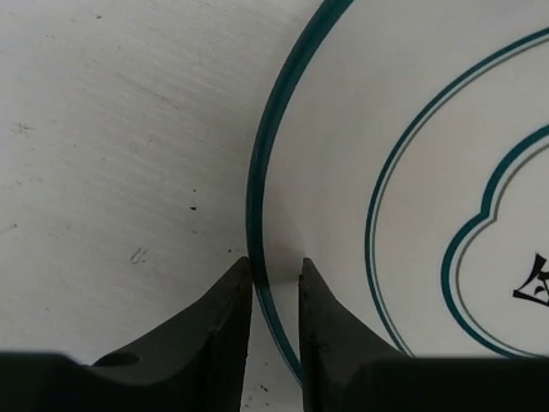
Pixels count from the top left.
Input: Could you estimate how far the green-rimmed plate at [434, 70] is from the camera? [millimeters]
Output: 128
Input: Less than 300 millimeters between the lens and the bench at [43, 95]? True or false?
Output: true
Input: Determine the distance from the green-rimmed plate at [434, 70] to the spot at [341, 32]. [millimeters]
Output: 26
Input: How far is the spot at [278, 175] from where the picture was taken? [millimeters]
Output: 143
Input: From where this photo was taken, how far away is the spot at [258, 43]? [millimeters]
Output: 129
